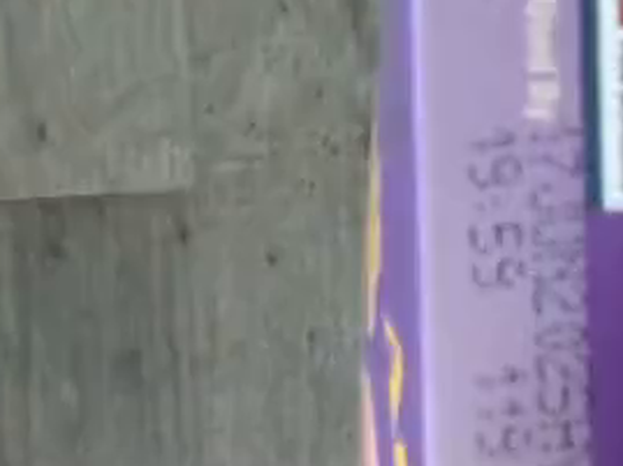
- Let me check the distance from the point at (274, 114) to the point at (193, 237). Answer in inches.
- roughly 2.1in
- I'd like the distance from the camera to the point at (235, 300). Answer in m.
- roughly 0.500m
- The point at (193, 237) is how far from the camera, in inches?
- roughly 19.7in
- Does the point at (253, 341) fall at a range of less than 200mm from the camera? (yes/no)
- no
